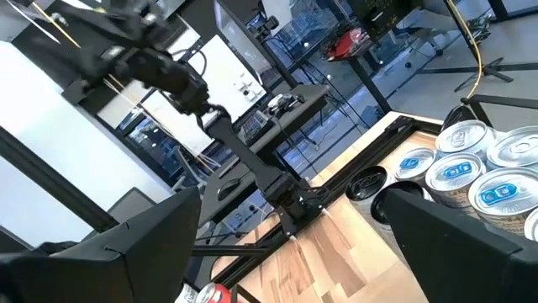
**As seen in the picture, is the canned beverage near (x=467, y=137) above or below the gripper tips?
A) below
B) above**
B

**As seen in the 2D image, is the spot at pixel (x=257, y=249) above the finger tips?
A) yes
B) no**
B

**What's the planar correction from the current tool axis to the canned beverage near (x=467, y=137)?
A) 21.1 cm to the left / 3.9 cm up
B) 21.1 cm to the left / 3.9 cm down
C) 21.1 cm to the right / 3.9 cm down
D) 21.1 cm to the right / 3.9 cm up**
C

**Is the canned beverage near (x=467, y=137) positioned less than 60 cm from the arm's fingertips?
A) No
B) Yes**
B

